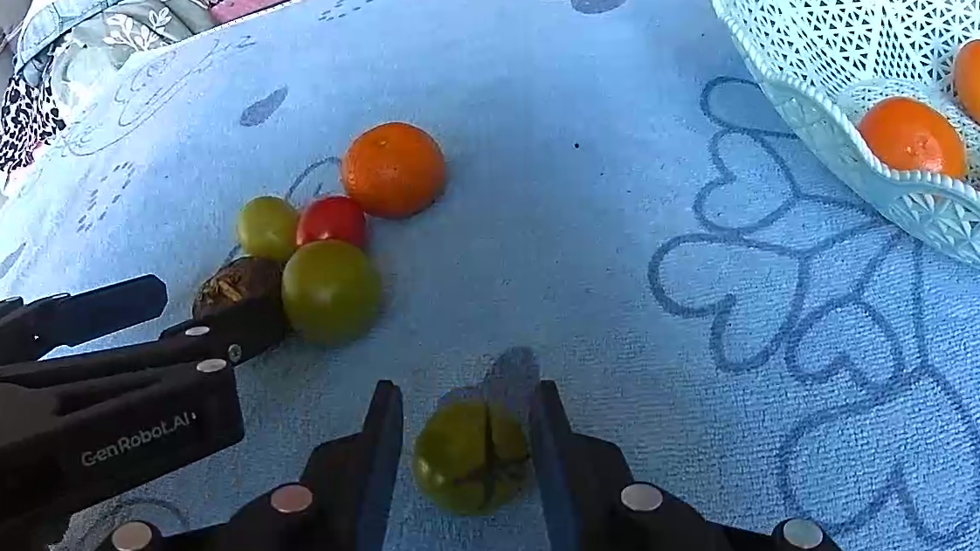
Query: From this photo, how wide is the round orange at pixel [391, 166], in cm?
Result: 3.8
Query: I need the actual distance from the small red tomato at pixel [334, 217] to the round orange at pixel [391, 166], not the on-screen one. I need it in cm.
Result: 2.8
